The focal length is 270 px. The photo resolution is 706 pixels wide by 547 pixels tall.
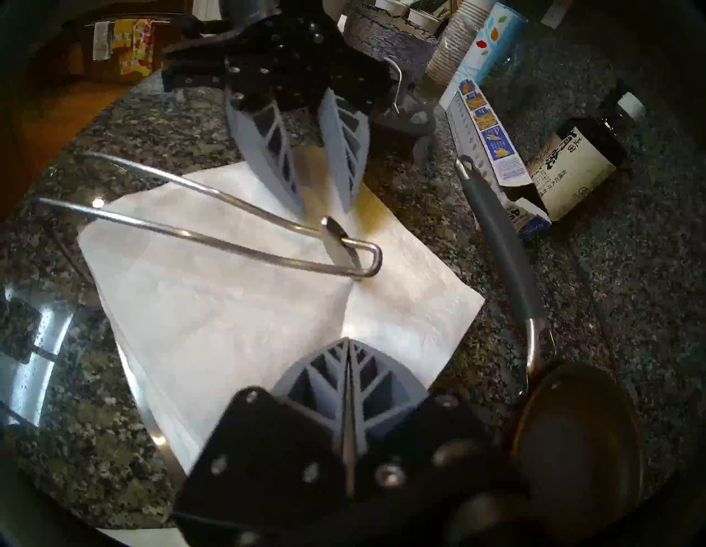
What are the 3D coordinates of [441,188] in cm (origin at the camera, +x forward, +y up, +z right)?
(31.8, 10.1, 11.3)

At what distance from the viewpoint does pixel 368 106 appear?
16.4cm

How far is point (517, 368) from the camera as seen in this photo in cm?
21.0

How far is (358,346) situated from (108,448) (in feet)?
0.448

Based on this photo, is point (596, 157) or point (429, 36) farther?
point (429, 36)

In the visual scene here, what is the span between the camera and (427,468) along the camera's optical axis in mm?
50

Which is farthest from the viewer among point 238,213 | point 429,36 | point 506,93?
point 506,93

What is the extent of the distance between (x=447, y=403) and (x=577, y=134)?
1.138 ft

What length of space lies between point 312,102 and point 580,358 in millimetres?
345

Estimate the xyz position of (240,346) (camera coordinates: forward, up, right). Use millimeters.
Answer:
(106, -31, -44)

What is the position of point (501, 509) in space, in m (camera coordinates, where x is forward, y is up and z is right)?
(0.038, -0.042, 0.027)

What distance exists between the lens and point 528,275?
0.608ft

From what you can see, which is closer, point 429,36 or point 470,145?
point 470,145

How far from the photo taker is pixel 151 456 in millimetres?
109

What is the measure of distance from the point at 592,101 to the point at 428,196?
0.353 meters

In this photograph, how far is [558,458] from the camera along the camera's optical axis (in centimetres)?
16.0

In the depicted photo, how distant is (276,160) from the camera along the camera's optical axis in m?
0.132

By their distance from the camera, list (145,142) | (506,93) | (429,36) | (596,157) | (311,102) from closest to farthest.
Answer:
(311,102)
(145,142)
(596,157)
(429,36)
(506,93)

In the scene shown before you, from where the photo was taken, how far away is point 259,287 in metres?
0.127

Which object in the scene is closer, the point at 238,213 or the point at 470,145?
the point at 238,213

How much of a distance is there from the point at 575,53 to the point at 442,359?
614mm

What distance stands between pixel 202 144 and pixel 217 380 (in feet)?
0.732

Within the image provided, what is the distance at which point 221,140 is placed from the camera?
0.242m
